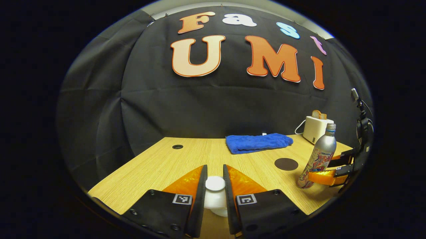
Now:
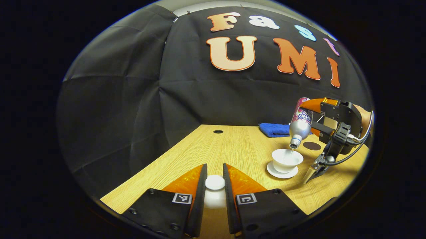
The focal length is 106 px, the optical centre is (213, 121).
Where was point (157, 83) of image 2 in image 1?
[119, 94]
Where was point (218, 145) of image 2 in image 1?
[171, 163]
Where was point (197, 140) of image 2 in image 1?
[150, 158]
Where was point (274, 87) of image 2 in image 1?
[243, 93]
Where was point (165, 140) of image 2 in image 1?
[129, 153]
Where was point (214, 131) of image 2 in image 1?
[173, 146]
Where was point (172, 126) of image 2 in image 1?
[136, 138]
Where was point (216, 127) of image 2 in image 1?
[179, 140]
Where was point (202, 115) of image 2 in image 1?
[163, 127]
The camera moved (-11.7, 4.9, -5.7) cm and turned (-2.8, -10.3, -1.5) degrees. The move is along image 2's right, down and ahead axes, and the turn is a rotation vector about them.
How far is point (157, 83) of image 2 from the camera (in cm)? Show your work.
In image 1: (119, 94)
Lens distortion: too large to triangulate
Depth ≈ 57.6 cm
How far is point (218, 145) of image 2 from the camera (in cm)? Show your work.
In image 1: (171, 163)
Lens distortion: too large to triangulate
Depth ≈ 40.8 cm
